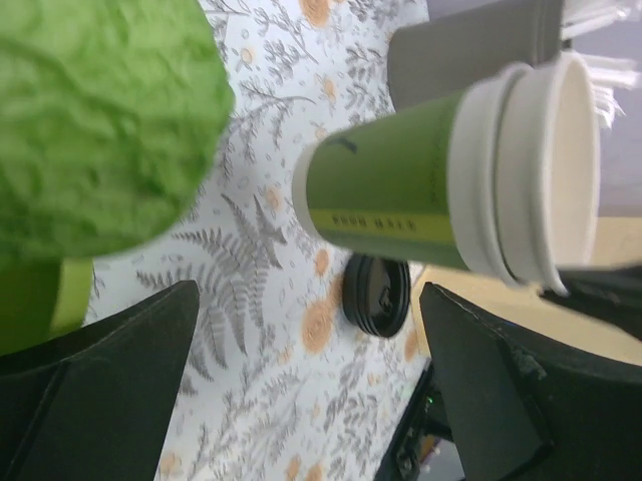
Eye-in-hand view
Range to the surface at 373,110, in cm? ~39.5 cm
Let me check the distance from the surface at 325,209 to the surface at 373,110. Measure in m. ~0.242 m
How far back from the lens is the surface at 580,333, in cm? ~39.4 cm
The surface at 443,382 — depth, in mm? ~124 mm
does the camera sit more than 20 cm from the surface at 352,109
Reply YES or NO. YES
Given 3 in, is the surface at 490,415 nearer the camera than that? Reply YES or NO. NO
